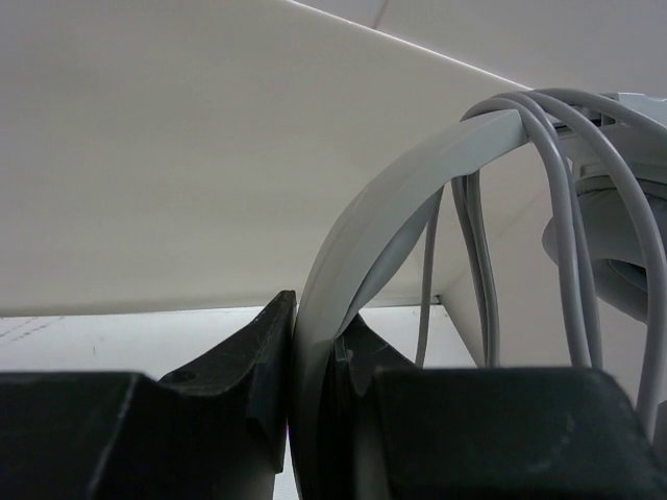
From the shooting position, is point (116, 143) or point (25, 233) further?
point (25, 233)

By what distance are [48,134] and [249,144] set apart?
22.4 centimetres

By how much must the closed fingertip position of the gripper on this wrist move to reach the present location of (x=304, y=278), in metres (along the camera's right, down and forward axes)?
(-0.057, 0.030, 0.676)

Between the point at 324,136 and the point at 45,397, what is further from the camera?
the point at 324,136

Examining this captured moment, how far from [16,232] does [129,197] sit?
0.484ft

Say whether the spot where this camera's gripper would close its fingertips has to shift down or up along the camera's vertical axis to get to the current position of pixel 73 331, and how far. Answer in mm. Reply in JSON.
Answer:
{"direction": "down", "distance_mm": 105}

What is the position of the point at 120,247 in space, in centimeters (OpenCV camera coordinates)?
(-31.8, -1.2, 59.6)

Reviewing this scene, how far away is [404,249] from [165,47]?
420mm

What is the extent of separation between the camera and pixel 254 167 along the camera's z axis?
1.870ft

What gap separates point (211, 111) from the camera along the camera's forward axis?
48.6 centimetres

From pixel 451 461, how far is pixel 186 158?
0.551 metres

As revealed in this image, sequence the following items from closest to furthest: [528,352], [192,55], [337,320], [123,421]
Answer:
1. [123,421]
2. [337,320]
3. [192,55]
4. [528,352]

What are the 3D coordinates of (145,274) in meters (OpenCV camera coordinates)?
(-0.310, 0.030, 0.659)

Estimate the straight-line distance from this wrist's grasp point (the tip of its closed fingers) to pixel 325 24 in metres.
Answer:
0.410

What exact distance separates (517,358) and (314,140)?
69.8 cm

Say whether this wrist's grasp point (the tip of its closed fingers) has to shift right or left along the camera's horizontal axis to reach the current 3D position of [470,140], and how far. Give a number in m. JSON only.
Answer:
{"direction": "right", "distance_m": 0.039}

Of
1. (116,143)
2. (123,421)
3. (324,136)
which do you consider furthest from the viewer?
(324,136)

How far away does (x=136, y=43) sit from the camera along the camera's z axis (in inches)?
15.93

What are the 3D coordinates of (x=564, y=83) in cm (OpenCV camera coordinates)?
(37.2, -28.0, 65.8)

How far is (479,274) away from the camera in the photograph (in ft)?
0.486

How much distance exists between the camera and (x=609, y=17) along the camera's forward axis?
1.920 ft

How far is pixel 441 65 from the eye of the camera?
0.547 m

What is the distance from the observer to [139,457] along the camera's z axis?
0.033 meters

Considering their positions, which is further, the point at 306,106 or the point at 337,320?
the point at 306,106

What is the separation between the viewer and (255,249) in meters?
0.706

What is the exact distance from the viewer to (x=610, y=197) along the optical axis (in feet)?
0.435

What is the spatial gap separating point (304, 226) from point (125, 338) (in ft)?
1.152
